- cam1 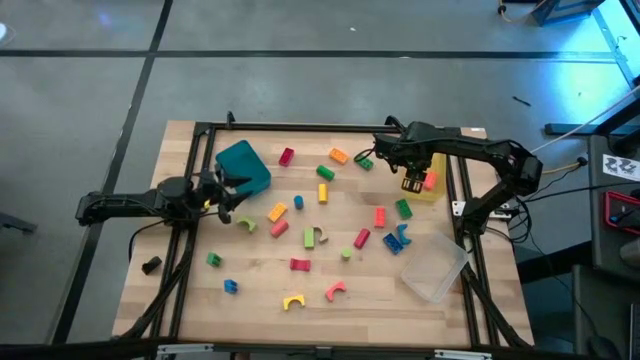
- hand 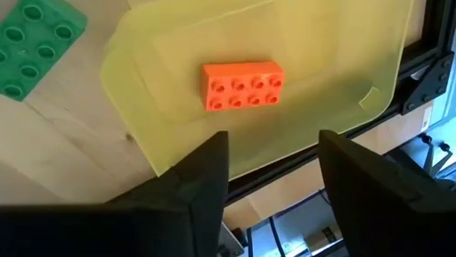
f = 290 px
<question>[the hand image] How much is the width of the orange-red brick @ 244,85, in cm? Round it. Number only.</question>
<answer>4</answer>
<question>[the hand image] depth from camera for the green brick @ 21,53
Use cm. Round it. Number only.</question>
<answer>16</answer>
